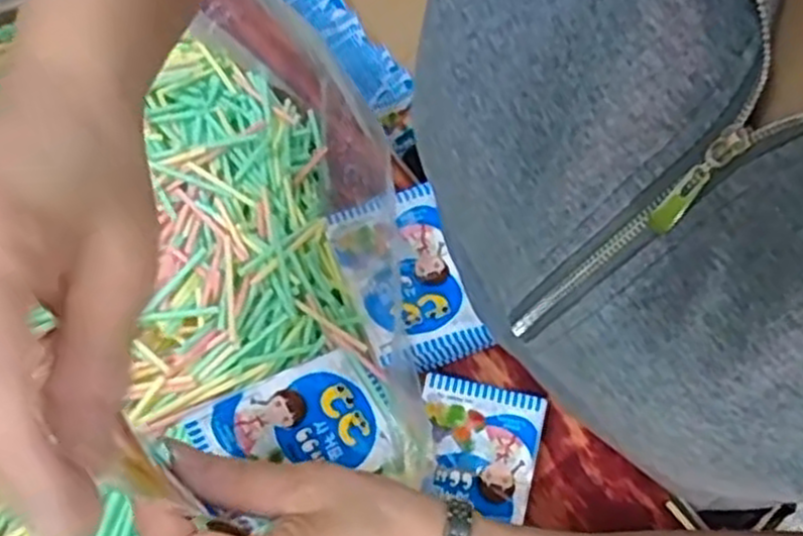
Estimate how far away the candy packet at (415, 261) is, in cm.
46.6
